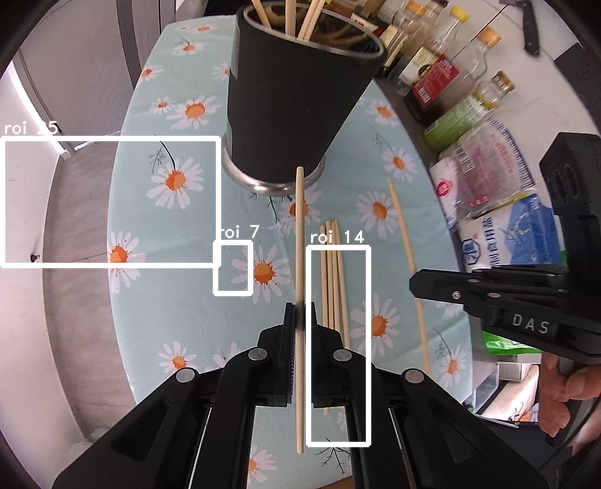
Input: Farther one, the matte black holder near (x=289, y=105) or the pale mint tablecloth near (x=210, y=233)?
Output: The pale mint tablecloth.
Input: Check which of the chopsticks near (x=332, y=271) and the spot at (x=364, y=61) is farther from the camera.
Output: The chopsticks near (x=332, y=271).
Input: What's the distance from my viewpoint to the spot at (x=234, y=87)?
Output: 133 mm.
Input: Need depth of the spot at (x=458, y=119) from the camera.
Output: 264 mm.
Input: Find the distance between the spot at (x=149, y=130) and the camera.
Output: 213 mm.
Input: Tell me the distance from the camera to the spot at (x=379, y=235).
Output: 261 mm.
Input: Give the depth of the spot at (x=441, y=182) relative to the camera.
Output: 295 mm.
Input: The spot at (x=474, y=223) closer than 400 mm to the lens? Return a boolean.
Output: True
